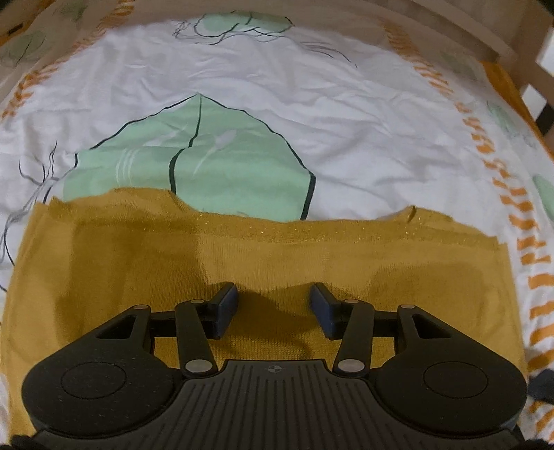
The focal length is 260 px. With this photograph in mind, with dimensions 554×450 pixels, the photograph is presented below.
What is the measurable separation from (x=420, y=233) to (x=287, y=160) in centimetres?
11.8

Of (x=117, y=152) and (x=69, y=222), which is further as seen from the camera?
(x=117, y=152)

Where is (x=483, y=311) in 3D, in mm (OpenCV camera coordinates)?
(170, 64, 152)

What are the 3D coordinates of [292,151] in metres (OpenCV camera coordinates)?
(0.015, -0.072, 0.221)

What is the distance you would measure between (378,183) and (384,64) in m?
0.356

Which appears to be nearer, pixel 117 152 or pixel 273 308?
pixel 273 308

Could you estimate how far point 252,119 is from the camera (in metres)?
0.244

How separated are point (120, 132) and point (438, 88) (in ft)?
1.830

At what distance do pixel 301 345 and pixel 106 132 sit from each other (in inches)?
11.08

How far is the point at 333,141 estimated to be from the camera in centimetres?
23.3

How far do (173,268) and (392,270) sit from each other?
0.140m

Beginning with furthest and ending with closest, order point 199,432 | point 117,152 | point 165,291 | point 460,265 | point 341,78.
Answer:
point 341,78, point 117,152, point 460,265, point 165,291, point 199,432

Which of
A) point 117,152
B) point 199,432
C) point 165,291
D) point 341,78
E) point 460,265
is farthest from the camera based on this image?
point 341,78

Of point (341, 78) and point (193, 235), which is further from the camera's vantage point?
point (341, 78)

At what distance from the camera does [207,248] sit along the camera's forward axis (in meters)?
0.157

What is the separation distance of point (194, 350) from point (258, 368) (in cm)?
2.1

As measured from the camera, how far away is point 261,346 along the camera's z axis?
132 mm

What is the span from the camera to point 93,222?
0.159 m

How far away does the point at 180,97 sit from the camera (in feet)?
0.871

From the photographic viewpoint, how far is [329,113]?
0.259 m

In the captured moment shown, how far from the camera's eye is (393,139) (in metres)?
0.249

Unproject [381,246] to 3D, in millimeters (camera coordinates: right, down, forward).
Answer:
(74, 10, 168)

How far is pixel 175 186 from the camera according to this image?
0.188 metres
